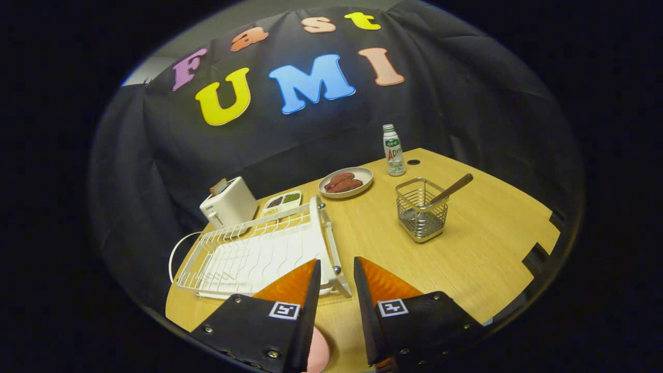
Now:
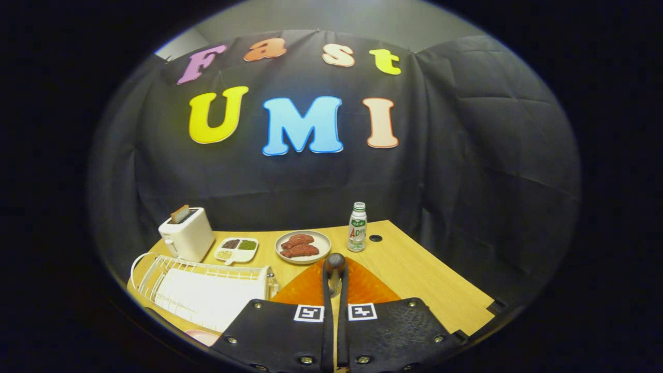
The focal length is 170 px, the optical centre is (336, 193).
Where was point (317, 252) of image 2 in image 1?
[360, 183]
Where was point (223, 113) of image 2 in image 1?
[233, 94]
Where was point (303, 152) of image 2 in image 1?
[320, 102]
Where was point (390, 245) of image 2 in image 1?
[430, 165]
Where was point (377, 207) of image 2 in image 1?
[406, 136]
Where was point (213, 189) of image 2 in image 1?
[245, 159]
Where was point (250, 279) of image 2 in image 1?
[302, 221]
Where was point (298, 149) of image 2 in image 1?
[315, 100]
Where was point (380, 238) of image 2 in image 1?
[418, 161]
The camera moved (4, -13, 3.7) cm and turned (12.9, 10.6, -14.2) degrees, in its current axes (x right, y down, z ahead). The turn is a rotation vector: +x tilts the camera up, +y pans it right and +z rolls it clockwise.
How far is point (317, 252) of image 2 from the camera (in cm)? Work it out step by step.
In image 1: (360, 183)
Lens distortion: too large to triangulate
Estimated depth ≈ 53.7 cm
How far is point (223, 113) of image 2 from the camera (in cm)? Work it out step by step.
In image 1: (233, 94)
Lens distortion: too large to triangulate
Estimated depth ≈ 56.1 cm
